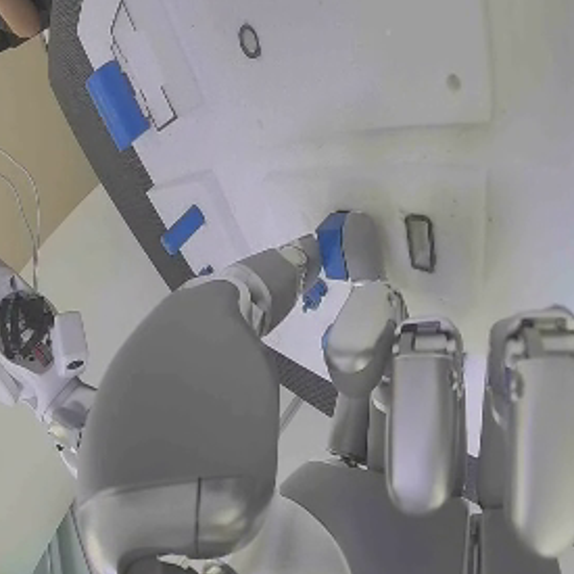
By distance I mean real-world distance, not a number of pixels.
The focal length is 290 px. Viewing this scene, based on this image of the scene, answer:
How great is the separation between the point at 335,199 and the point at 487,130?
72 mm

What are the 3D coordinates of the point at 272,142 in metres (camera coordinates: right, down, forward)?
(-0.008, -0.056, 0.133)

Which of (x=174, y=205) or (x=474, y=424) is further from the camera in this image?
(x=174, y=205)

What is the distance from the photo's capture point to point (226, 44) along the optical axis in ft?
0.377

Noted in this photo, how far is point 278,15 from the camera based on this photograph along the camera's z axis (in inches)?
3.47

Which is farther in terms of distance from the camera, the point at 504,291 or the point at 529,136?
the point at 504,291

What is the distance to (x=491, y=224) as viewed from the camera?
3.31 inches

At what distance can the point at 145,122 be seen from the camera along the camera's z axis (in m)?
0.216

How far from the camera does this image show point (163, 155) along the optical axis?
242 millimetres

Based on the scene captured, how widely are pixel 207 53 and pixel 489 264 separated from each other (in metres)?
0.156

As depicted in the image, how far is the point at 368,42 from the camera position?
0.245 feet

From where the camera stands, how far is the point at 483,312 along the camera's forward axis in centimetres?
10.8

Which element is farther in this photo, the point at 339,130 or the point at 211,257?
the point at 211,257

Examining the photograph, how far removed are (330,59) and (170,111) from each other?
109 mm

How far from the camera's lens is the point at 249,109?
130mm

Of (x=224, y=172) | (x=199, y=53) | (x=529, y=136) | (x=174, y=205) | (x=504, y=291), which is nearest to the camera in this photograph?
(x=529, y=136)

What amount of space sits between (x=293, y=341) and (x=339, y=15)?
26.9 centimetres

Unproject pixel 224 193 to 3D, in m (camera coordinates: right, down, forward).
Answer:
(-0.047, -0.056, 0.206)

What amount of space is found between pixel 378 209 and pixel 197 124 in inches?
5.24

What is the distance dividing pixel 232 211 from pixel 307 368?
19.1 cm

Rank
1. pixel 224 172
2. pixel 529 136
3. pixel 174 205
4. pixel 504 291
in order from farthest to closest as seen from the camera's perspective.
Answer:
pixel 174 205 → pixel 224 172 → pixel 504 291 → pixel 529 136

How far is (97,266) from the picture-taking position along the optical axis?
1.313 metres

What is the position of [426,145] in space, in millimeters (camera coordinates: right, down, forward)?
(47, -40, 86)
